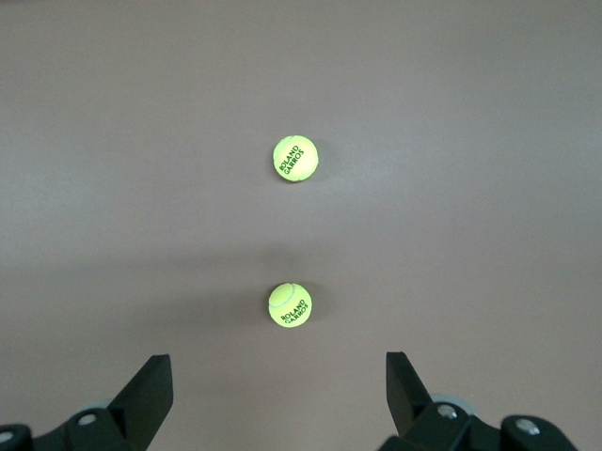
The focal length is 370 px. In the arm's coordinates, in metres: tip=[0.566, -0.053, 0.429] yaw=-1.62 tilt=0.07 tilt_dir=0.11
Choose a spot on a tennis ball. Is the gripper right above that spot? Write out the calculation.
Tennis ball: pixel (295, 152)
Spot straight below the gripper: (296, 250)
Offset right in the image ≈ 0.001 m
Offset up in the image ≈ 0.148 m
Image right, in the arm's axes = (cos(yaw), sin(yaw)) = (cos(-1.62), sin(-1.62)) = (-0.049, -0.999)
Image up, in the arm's axes = (-sin(yaw), cos(yaw)) = (0.999, -0.049)
Move = offset right × image right + offset up × image up = 0.001 × (-0.049, -0.999) + 0.148 × (0.999, -0.049) = (0.148, -0.008) m
New position = tip + move = (0.566, -0.053) + (0.148, -0.008) = (0.714, -0.061) m
Length of the move = √(0.148² + (-0.008)²) = 0.148 m
Lined up (within 0.02 m)? 0.148 ≥ 0.02, so no
